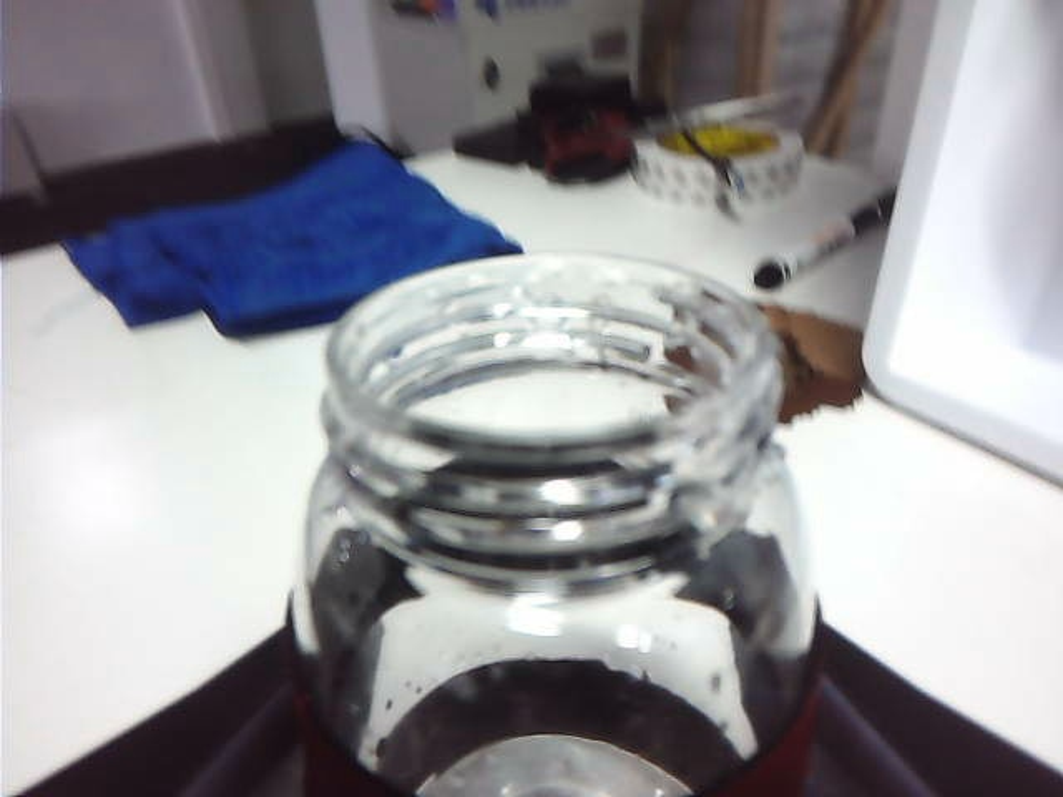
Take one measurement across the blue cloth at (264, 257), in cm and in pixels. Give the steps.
True size: about 20.1 cm
Edge pixels: (116, 306), (444, 198)
Size in the image = sqrt((444 - 116)^2 + (306 - 198)^2) = 345 px
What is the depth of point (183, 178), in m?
3.118
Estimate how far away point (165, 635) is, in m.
0.232
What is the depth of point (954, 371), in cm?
30.3
